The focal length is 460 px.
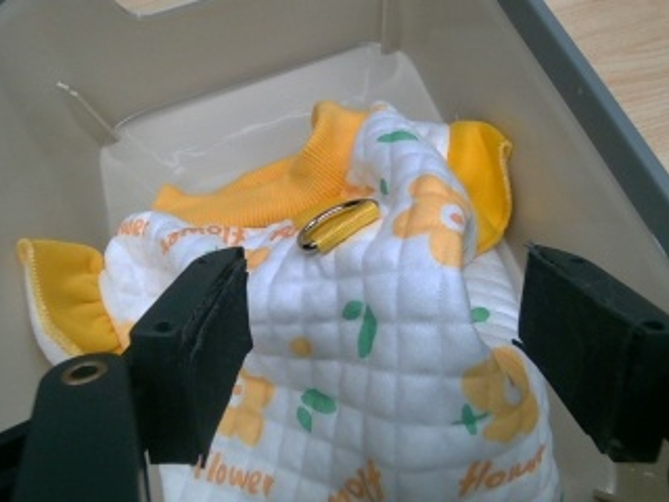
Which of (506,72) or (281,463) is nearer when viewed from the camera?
(281,463)

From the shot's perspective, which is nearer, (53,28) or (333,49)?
(53,28)

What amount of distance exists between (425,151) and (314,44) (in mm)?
136

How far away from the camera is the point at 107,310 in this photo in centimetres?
16.6

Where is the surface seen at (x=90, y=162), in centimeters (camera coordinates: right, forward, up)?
(-12.2, 22.8, 4.5)

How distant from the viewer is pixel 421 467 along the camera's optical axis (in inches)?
4.06

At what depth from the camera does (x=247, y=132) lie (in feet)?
0.782

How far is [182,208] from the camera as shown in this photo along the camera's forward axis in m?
0.184

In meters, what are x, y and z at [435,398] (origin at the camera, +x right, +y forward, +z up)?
(0.022, 0.100, -0.033)

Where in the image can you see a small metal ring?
(337,224)

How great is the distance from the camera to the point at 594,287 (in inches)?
3.13

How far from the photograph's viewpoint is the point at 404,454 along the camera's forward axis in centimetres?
10.4

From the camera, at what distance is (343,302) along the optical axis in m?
0.118

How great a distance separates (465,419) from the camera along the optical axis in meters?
0.100

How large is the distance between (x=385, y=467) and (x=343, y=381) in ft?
0.077

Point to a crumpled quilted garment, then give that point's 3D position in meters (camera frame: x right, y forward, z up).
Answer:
(366,356), at (0.008, 0.113, -0.026)

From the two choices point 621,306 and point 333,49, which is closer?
point 621,306

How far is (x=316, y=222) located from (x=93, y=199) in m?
0.142

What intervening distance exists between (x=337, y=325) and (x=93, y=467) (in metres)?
0.076
